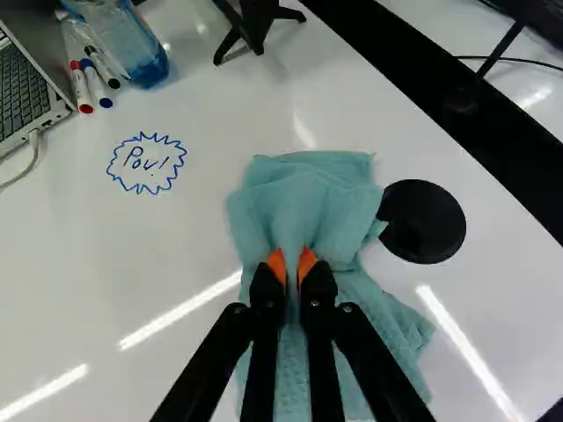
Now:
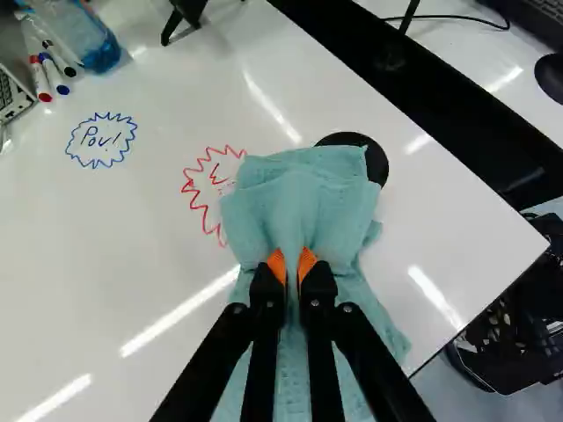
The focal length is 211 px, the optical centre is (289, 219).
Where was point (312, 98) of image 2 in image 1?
[378, 138]
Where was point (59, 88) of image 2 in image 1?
[102, 100]
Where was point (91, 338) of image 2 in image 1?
[129, 388]
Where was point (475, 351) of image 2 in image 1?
hidden
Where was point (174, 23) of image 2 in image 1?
[230, 42]
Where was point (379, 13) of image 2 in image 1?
[450, 49]
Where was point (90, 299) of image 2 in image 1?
[129, 342]
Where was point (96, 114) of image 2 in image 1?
[141, 133]
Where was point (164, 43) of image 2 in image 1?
[216, 62]
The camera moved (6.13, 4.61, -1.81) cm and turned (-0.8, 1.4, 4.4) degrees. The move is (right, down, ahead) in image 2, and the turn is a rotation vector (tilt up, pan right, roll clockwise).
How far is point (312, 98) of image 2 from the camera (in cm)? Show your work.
Same point in image 1: (378, 138)
Lens distortion: small
With the camera's turn undone = (378, 138) rotated by (0.8, -1.4, -4.4) degrees = (366, 129)
Parallax in x = 366 - 312 = 54 px
Pixels from centre = 366 - 289 = 77 px
Depth = (focal length * move right - pixels from centre * move ahead) / parallax = (211 * 6.13 - 77 * (-1.81)) / 54 = (1293.43 - (-139.37)) / 54 = 1432.8 / 54 = 26.5 cm
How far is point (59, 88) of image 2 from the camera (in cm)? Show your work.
Same point in image 1: (102, 100)
Lens distortion: too large to triangulate
Depth by eye ≈ 30.6 cm
